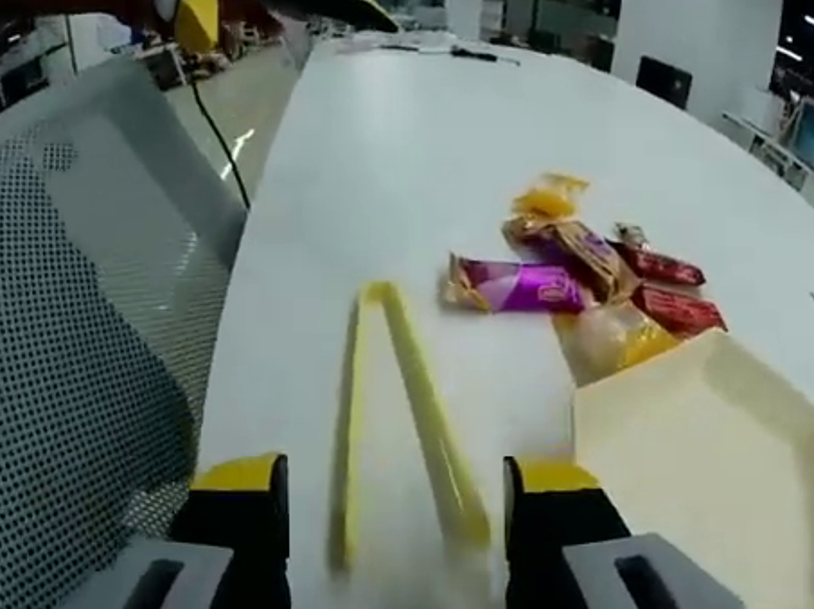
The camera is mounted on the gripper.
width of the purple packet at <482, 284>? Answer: I'd put it at 1.0 in.
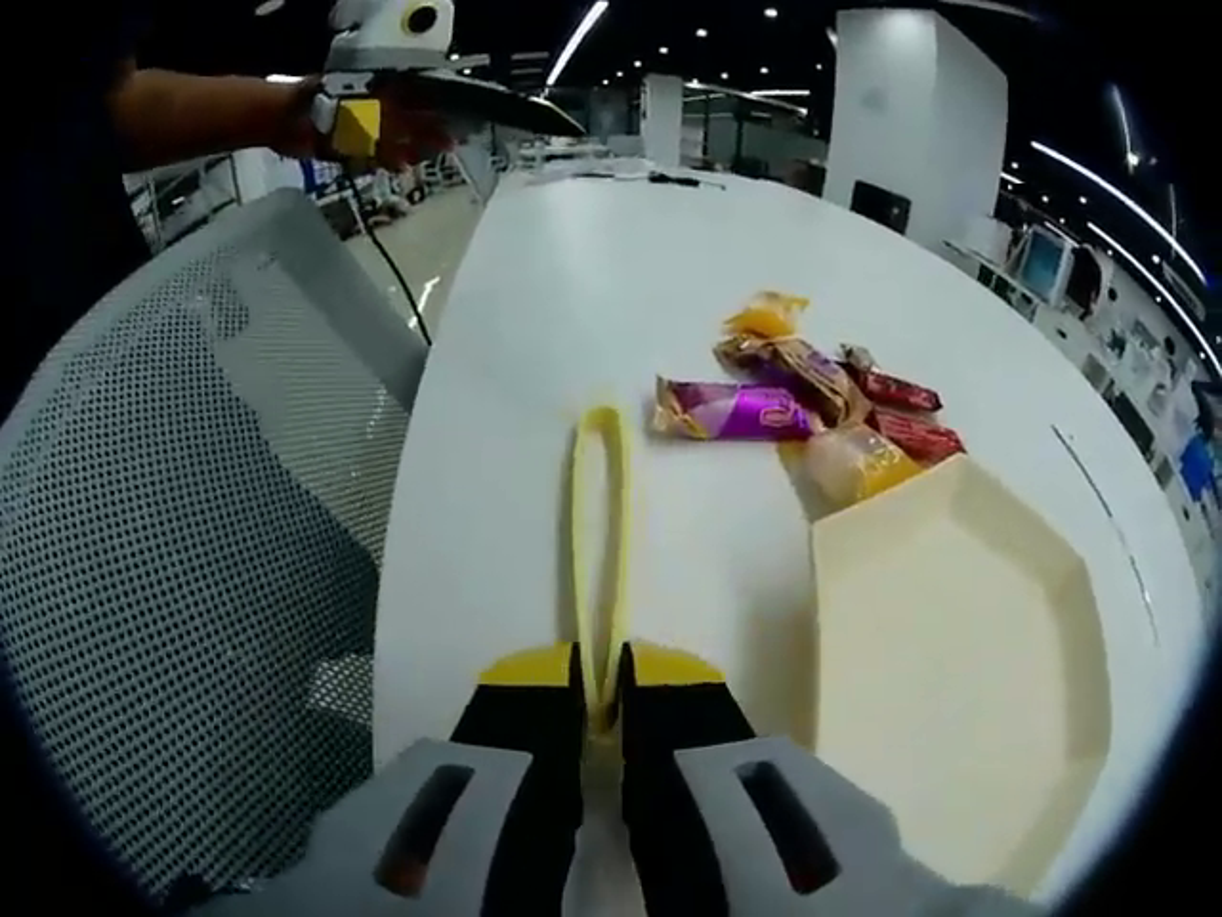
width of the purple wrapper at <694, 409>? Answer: I'd put it at 1.0 in.
